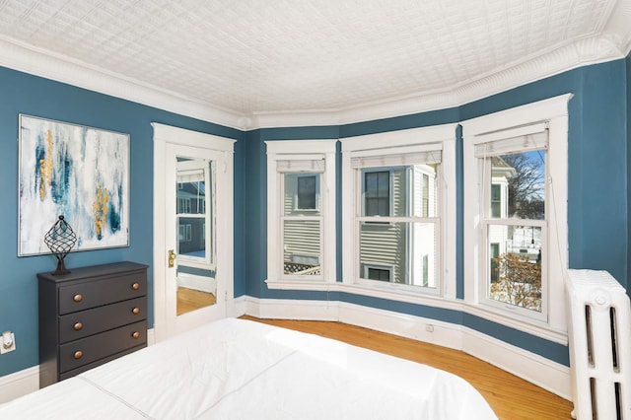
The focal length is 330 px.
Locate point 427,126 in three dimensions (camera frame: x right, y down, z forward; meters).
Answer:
(1.16, -0.87, 3.45)

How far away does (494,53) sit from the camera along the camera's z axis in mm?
2547

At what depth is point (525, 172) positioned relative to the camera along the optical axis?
9.27ft

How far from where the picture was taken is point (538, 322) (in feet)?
8.67

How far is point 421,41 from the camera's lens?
2367 millimetres

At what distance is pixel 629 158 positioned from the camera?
223 cm

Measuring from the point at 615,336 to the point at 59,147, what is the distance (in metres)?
4.04

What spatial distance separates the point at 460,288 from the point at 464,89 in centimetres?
193

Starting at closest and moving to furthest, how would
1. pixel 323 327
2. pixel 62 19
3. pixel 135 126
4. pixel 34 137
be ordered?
pixel 62 19
pixel 34 137
pixel 135 126
pixel 323 327

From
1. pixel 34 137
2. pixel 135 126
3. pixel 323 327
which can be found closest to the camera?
pixel 34 137

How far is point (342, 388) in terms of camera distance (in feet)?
4.42

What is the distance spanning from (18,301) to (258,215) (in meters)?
2.39

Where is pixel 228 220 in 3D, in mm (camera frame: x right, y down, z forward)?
(-1073, 127, 4078)

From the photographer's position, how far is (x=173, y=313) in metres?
3.46

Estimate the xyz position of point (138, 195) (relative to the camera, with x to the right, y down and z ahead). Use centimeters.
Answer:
(-169, -14, 317)

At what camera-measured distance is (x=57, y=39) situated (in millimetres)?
2309

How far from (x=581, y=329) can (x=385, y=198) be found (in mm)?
2227

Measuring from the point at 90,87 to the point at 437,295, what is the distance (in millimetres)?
3783

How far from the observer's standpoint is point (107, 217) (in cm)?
292

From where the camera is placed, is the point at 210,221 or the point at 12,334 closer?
the point at 12,334

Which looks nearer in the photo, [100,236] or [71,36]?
[71,36]

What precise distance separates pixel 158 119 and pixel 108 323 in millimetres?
1954

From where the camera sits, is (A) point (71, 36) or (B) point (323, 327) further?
(B) point (323, 327)
